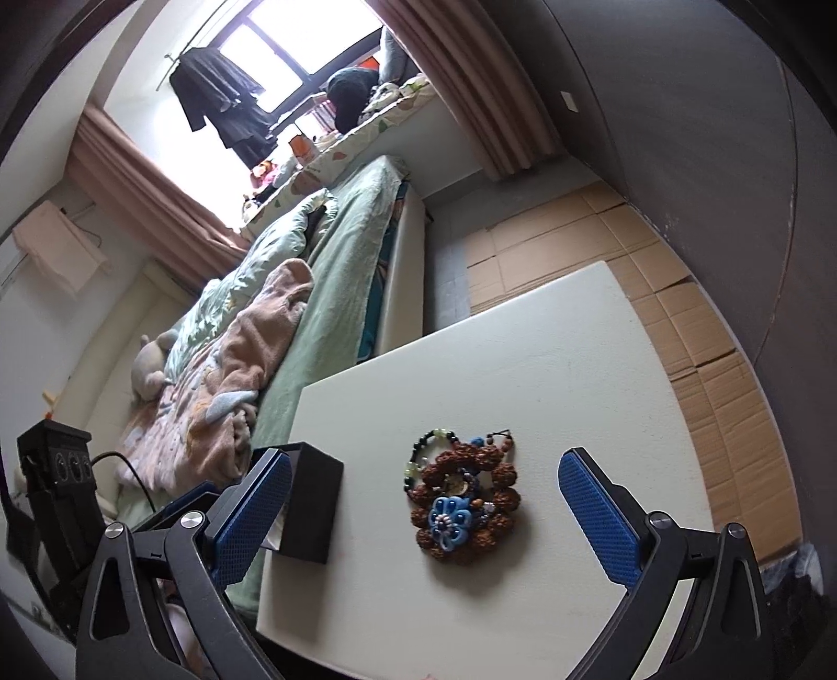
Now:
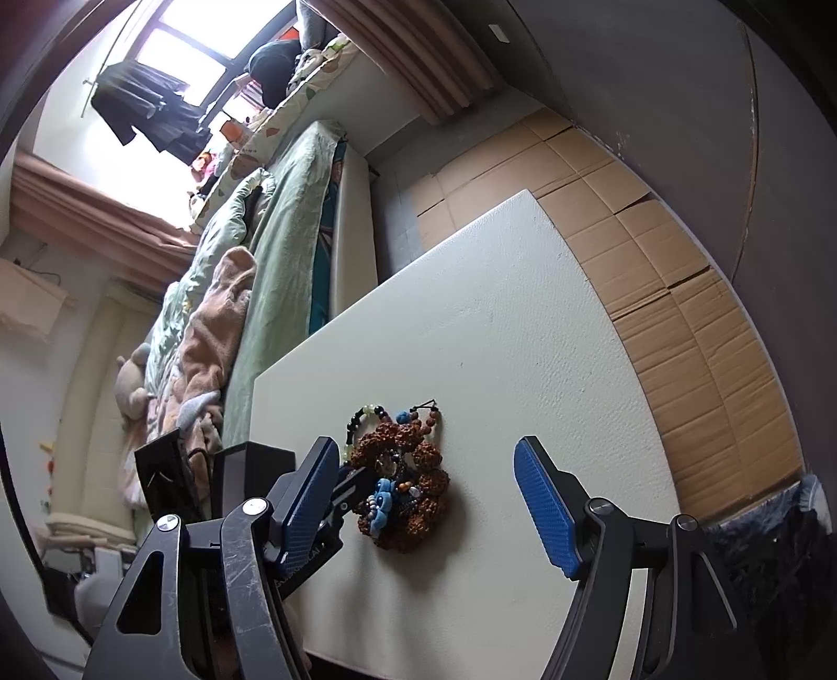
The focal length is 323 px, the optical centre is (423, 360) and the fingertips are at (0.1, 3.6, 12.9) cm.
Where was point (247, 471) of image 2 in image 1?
[297, 471]
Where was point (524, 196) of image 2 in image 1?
[602, 265]
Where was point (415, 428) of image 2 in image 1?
[495, 450]
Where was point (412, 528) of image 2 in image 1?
[480, 541]
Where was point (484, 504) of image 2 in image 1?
[548, 523]
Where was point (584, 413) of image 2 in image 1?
[644, 449]
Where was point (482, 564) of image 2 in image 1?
[542, 579]
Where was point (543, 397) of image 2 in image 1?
[610, 434]
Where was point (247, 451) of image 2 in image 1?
[301, 452]
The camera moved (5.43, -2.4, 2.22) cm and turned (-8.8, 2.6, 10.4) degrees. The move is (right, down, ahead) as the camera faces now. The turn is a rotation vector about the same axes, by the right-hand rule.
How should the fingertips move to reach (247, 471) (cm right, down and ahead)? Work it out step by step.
Same point in image 1: (297, 471)
Lens distortion: too large to triangulate
Depth by eye: about 26.3 cm
Right of the camera: about -16.8 cm
Down from the camera: about 10.6 cm
Offset = (right, down, depth) - fingertips = (-16.8, 10.6, 26.3) - (0.1, 3.6, 12.9) = (-16.9, 7.0, 13.4) cm
Between the fingers? no
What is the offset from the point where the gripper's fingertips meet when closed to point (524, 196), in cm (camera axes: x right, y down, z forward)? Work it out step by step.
Same point in image 1: (602, 265)
Lens distortion: too large to triangulate
Depth by eye: about 23.6 cm
Right of the camera: about 8.5 cm
Down from the camera: about -13.7 cm
Offset = (right, down, depth) - fingertips = (8.5, -13.7, 23.6) - (0.1, 3.6, 12.9) = (8.4, -17.3, 10.7) cm
Between the fingers? no
